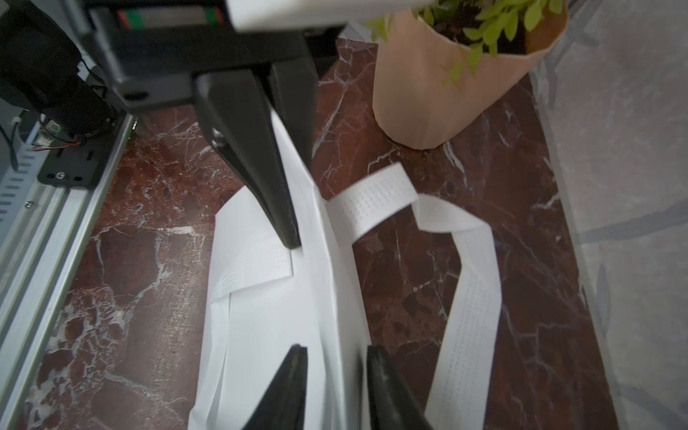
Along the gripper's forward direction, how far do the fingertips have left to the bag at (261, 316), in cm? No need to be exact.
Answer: 6
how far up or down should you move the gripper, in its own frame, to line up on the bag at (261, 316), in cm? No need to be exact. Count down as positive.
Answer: 4
